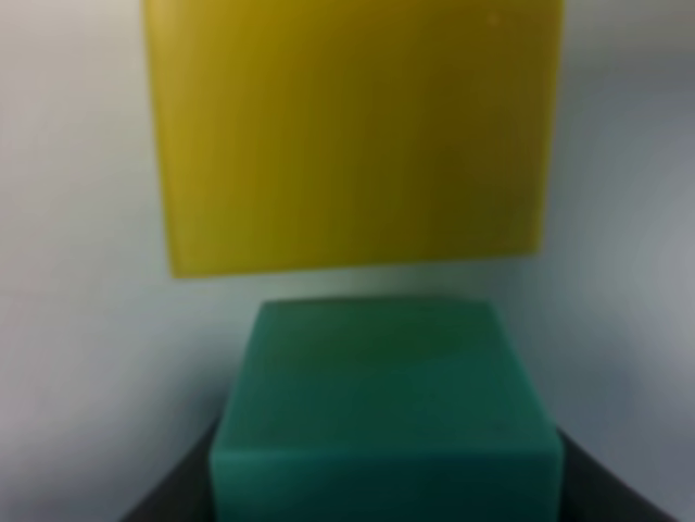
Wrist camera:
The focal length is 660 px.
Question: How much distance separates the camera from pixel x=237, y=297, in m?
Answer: 0.12 metres

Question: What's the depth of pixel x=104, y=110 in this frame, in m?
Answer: 0.11 metres

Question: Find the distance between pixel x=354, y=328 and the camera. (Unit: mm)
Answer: 111 millimetres

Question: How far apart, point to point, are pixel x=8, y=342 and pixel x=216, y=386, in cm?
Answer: 4 centimetres

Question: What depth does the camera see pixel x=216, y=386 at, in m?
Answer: 0.12 metres

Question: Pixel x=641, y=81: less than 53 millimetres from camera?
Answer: no

